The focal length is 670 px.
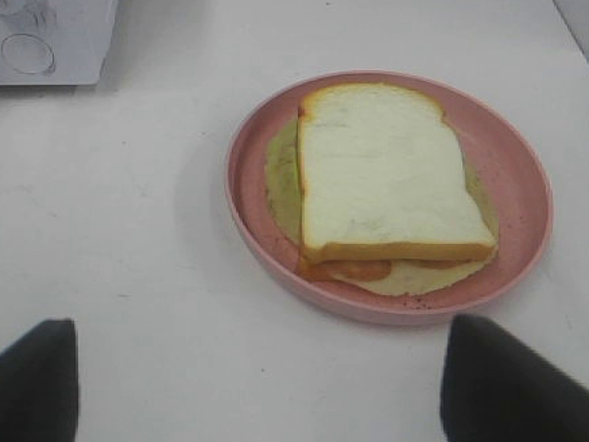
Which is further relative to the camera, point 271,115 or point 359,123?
point 271,115

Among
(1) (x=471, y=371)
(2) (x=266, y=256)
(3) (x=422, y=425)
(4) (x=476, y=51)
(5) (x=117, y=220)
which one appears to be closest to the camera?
(1) (x=471, y=371)

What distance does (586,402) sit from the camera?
0.300 ft

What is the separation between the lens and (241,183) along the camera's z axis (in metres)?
0.451

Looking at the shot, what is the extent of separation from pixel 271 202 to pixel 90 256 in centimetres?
12.0

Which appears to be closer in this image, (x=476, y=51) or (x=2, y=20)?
(x=2, y=20)

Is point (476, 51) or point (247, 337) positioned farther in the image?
point (476, 51)

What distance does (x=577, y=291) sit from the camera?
432mm

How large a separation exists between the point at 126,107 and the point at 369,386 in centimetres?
28.0

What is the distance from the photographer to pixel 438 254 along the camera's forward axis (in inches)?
15.47

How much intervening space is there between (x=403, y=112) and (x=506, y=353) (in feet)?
1.169

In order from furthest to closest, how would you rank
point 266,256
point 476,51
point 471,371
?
point 476,51
point 266,256
point 471,371

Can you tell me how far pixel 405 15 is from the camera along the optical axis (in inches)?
23.79

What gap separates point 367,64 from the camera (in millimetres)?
559

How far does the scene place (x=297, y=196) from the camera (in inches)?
16.79

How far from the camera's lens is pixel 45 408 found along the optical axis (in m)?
0.100

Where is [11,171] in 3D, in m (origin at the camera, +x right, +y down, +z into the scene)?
(-0.199, -0.035, 0.465)

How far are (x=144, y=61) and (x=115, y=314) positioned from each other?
23.9 cm

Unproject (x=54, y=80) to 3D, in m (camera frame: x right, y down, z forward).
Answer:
(-0.180, -0.105, 0.493)

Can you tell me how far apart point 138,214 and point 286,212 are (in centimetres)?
10.2

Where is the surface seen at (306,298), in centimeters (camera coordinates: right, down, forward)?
(0.7, 4.6, 40.2)

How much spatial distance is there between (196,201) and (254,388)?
0.140m

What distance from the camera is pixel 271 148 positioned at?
46.7 centimetres
